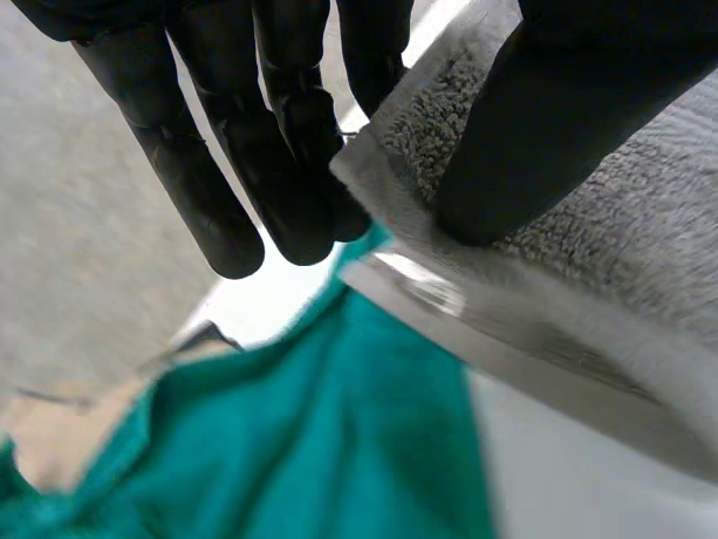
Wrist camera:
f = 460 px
camera proximity the spot at x=135, y=429 vs the spot at x=613, y=464	the spot at x=613, y=464
camera proximity the spot at x=152, y=428 vs the spot at x=29, y=154	the spot at x=152, y=428
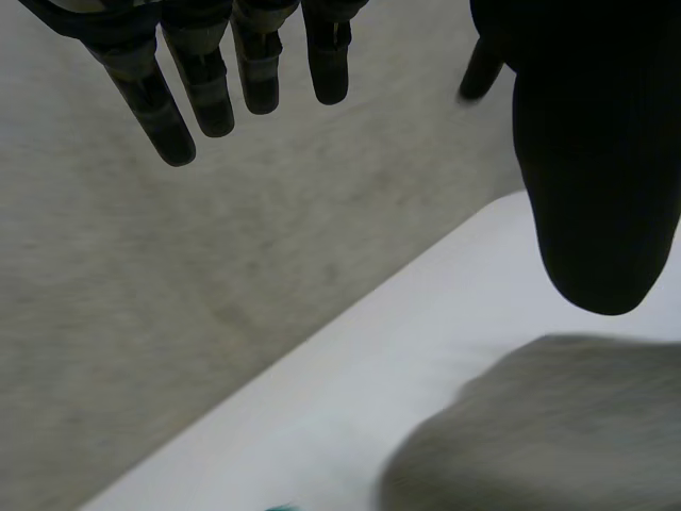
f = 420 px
camera proximity the spot at x=244, y=383 vs the spot at x=80, y=392	the spot at x=80, y=392
camera proximity the spot at x=415, y=151 vs the spot at x=500, y=454	the spot at x=500, y=454
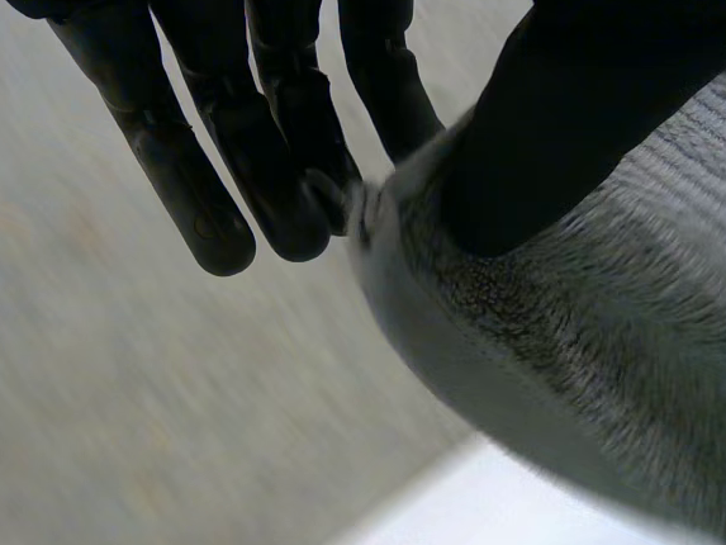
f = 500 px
camera proximity the spot at x=66, y=107 vs the spot at x=603, y=540	the spot at x=603, y=540
camera proximity the spot at x=96, y=336 vs the spot at x=350, y=99	the spot at x=96, y=336
